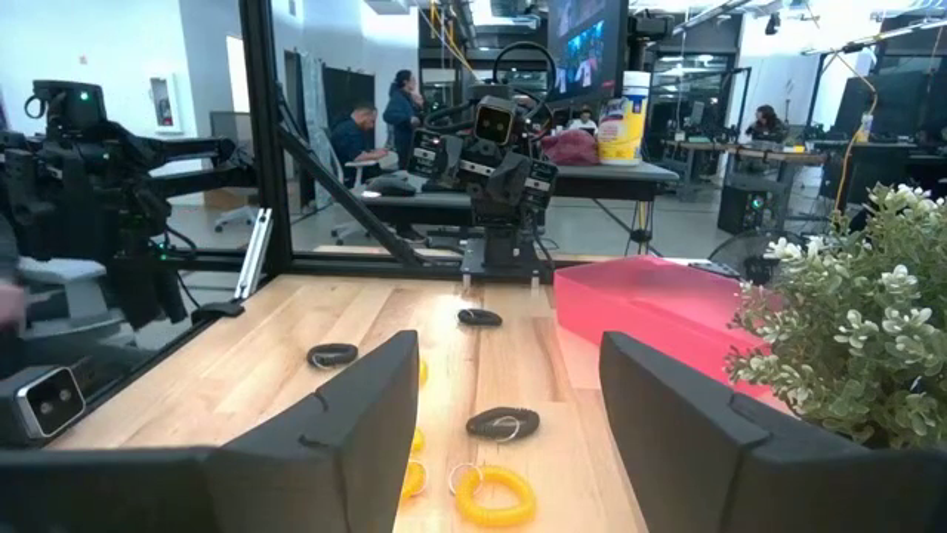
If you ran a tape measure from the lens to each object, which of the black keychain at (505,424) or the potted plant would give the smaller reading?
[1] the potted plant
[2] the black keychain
[1] the potted plant

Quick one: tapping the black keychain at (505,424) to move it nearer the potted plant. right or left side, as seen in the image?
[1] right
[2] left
[2] left

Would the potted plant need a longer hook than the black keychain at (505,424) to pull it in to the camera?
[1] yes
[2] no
[2] no

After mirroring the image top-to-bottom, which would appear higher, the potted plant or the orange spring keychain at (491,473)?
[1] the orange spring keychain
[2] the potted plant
[1] the orange spring keychain

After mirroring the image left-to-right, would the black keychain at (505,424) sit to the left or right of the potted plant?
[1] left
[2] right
[2] right

